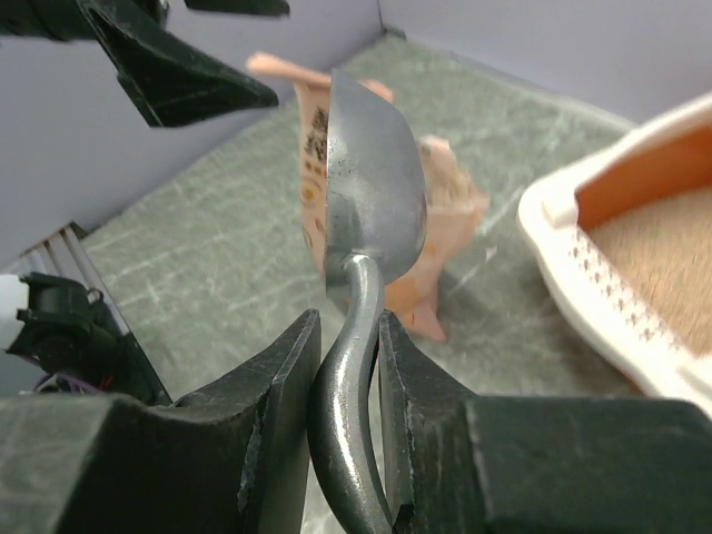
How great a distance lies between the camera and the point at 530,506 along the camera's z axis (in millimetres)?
29

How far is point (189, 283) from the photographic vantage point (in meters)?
0.627

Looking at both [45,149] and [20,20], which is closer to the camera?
[20,20]

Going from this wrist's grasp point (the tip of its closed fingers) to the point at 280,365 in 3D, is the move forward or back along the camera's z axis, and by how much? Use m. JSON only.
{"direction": "back", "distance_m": 0.056}

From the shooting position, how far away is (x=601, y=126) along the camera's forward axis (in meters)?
0.659

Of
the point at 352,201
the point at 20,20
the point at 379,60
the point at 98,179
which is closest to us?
the point at 352,201

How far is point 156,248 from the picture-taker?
0.676 metres

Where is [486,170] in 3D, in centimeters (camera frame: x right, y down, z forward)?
(18.1, -13.9, 64.7)

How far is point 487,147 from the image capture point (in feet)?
2.211

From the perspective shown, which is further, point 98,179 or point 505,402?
point 98,179

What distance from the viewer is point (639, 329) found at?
0.370 metres

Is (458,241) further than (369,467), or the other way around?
(458,241)

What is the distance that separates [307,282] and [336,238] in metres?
0.445

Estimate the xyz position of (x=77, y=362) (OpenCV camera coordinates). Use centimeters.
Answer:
(-32.9, 11.1, 49.6)

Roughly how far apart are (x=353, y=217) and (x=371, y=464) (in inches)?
3.22

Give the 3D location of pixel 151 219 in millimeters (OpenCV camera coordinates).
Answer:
(-349, -74, 715)

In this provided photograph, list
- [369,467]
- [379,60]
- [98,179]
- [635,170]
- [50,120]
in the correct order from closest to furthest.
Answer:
[369,467] < [635,170] < [50,120] < [98,179] < [379,60]

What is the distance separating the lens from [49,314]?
1.489ft

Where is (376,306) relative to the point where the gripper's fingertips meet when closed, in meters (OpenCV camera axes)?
(0.009, -0.005, -0.011)

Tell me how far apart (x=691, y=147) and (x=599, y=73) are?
239 mm

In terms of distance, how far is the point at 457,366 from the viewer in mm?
492

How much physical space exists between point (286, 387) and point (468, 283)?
48.7 cm

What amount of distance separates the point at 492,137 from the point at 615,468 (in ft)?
2.338

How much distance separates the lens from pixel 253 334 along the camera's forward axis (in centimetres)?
56.1

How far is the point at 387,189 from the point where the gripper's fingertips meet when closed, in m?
0.049

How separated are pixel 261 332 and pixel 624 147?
1.503 ft

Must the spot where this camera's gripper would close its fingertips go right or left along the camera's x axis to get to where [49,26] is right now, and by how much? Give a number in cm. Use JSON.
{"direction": "left", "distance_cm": 18.5}
